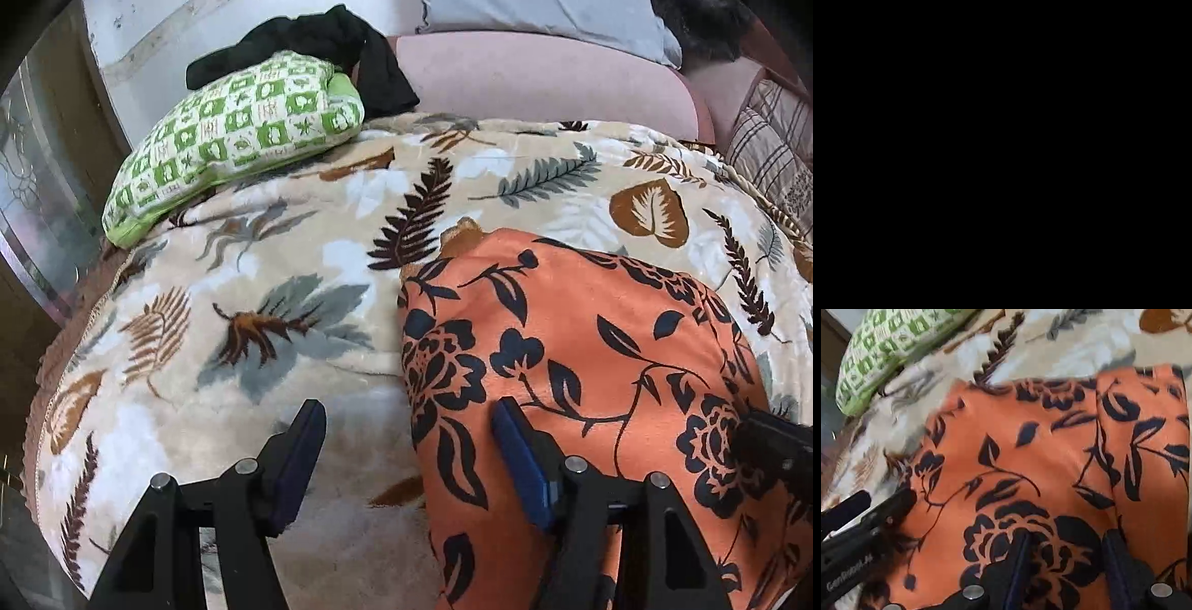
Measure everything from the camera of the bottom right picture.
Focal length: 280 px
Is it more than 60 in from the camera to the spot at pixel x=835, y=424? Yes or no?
No
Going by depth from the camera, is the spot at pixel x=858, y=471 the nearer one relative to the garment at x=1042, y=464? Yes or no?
No
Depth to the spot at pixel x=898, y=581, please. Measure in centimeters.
Depth: 15.4 cm.
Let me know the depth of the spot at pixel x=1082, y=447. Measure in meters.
Estimated at 0.144 m.
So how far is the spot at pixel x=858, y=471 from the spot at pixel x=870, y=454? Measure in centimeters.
I get 4.4 cm.
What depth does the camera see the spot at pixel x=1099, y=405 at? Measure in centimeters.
I'd estimate 15.0 cm.
